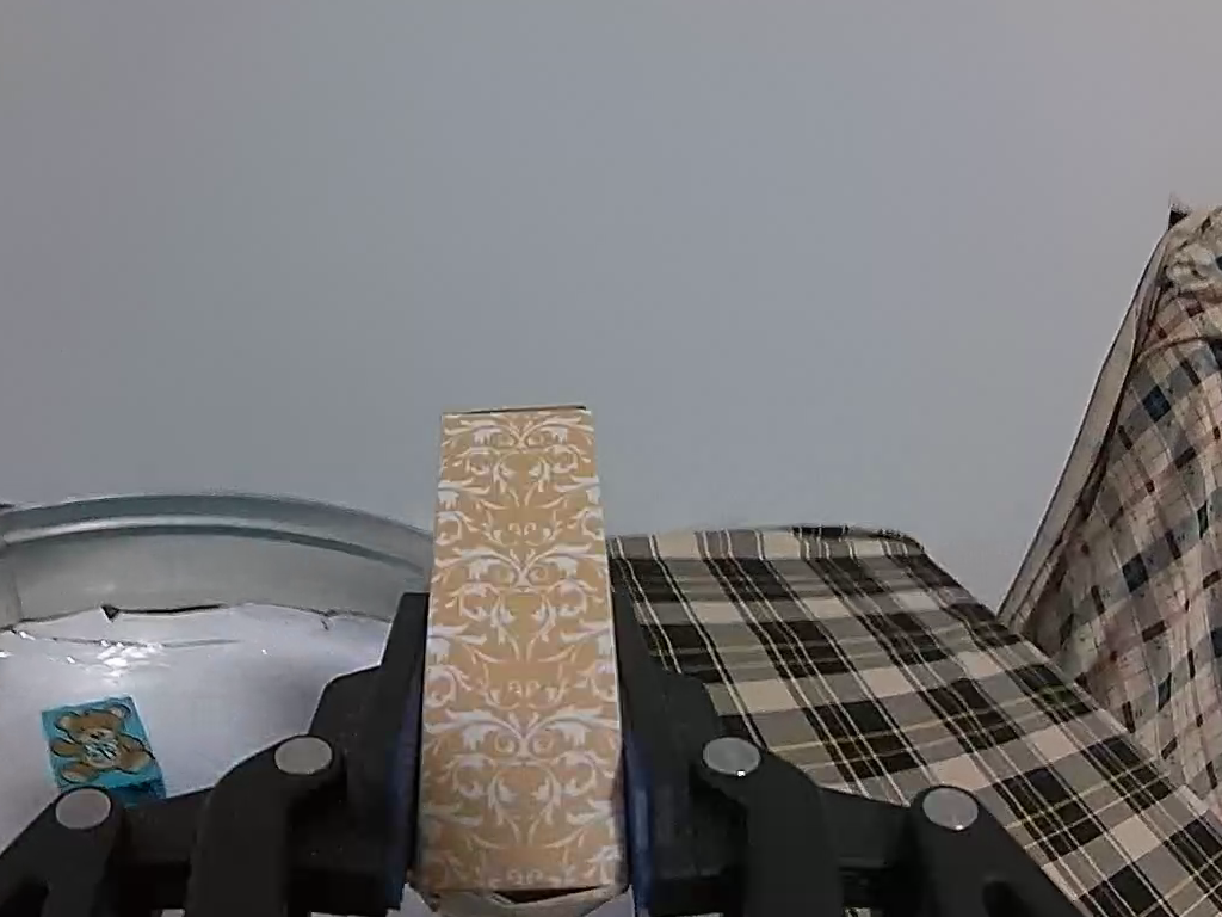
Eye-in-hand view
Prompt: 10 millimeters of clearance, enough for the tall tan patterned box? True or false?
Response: False

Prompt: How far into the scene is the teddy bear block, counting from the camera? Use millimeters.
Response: 171 millimeters

